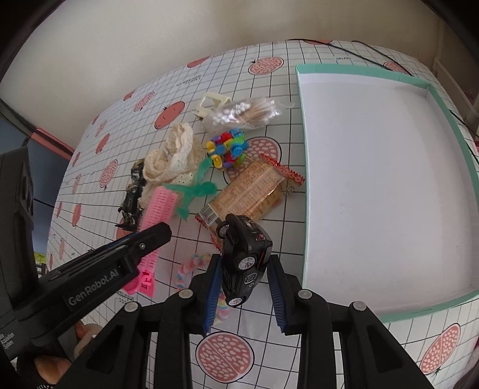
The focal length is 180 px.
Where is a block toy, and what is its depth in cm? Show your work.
Location: (227, 147)
Opposite edges: (221, 133), (233, 167)
Size in pixels = √((233 − 221)² + (167 − 133)²) = 36 px
Actual size ≈ 3.7 cm
Depth = focal length × actual size / size in pixels = 180 × 3.7 / 36 = 18.5 cm
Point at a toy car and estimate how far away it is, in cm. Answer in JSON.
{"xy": [245, 254], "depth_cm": 9.5}
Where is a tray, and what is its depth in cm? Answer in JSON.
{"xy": [384, 189], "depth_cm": 13.7}
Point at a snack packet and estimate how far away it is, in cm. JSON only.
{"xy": [248, 191], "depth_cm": 15.9}
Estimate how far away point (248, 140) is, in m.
0.207
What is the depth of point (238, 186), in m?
0.163
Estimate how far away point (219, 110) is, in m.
0.169
